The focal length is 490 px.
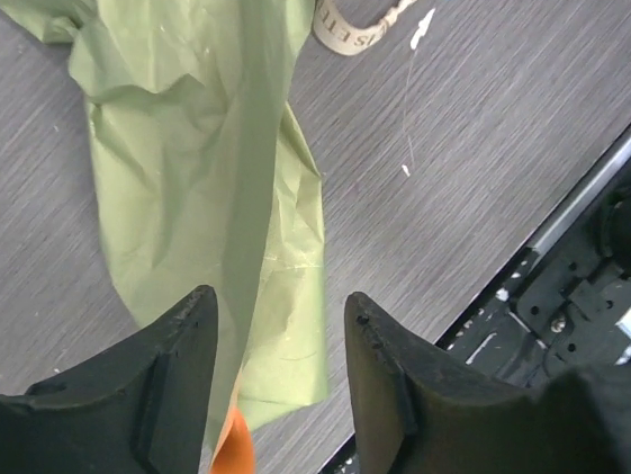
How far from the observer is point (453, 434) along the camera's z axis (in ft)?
0.18

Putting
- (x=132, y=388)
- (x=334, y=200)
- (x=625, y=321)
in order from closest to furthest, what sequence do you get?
(x=132, y=388) → (x=334, y=200) → (x=625, y=321)

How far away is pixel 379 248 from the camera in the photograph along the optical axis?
1.051 feet

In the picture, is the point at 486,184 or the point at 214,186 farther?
the point at 486,184

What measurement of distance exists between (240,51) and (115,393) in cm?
17.2

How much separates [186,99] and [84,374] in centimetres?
16.6

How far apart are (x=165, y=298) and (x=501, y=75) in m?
0.26

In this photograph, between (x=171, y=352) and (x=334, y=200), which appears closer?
(x=171, y=352)

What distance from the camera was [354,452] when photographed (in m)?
0.33

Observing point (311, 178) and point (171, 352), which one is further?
point (311, 178)

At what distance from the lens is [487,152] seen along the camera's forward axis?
330 mm

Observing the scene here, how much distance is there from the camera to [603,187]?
0.35m

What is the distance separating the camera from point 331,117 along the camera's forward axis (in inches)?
12.07

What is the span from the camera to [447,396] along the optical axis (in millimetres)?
64

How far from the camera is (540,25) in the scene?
1.083ft

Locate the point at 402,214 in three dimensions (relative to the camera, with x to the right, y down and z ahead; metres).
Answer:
(0.056, -0.015, 0.322)

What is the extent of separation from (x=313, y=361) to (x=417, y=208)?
0.393ft

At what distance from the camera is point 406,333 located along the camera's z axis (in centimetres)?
10.5

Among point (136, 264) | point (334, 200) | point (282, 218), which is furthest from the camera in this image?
point (334, 200)

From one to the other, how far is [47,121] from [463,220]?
10.51 inches

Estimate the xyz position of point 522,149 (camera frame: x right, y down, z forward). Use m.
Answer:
(0.139, -0.059, 0.335)

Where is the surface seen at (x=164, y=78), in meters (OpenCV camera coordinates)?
(-0.064, -0.068, 0.204)

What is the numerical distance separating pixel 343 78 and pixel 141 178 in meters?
0.14
